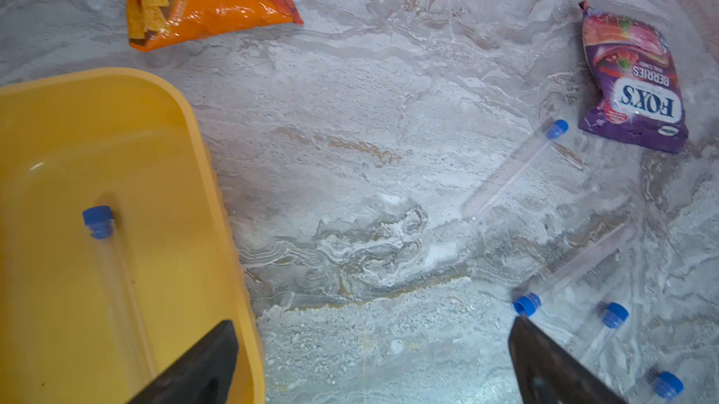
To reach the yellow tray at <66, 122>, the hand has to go left.
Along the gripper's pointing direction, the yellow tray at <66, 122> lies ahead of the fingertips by 5.1 inches.
